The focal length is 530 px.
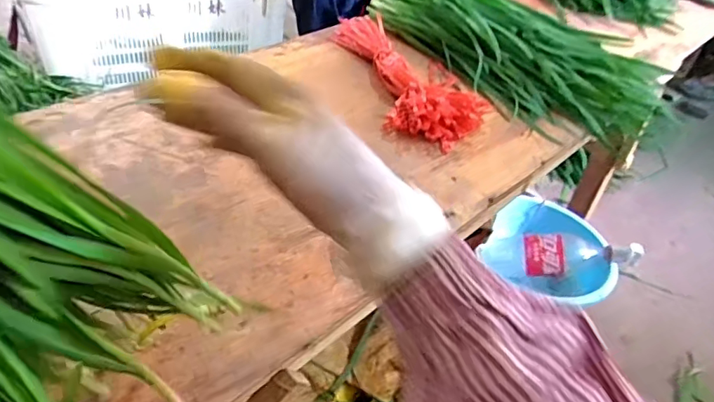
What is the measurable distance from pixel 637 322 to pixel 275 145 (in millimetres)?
1035

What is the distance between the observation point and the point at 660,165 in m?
1.34

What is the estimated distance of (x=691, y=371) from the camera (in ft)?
3.14

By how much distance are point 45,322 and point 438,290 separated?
186mm

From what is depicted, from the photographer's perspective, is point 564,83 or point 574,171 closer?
point 564,83

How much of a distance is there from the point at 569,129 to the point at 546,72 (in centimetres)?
10.4

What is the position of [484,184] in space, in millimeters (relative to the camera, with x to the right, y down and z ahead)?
(141, -18, 603)

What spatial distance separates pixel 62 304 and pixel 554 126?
623mm

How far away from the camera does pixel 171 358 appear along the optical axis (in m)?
0.39

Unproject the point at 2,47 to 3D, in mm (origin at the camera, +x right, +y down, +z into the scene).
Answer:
(-766, -332, 1096)

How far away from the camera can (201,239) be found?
49.7 centimetres

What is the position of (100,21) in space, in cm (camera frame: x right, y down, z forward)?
(-56.7, -39.6, 113.5)

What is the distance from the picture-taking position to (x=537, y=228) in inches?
44.53

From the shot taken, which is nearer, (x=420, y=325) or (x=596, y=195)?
(x=420, y=325)

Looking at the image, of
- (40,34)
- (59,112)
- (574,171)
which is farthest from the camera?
(574,171)

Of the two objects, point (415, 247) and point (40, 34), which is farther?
point (40, 34)

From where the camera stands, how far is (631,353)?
107.0 centimetres

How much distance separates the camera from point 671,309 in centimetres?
106.5

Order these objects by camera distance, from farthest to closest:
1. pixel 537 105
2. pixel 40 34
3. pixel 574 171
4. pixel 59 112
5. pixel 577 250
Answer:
pixel 574 171
pixel 40 34
pixel 577 250
pixel 537 105
pixel 59 112

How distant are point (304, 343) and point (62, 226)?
228mm

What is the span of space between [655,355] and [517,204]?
0.38 meters

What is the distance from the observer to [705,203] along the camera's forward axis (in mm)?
1239

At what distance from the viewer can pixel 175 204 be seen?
522 mm
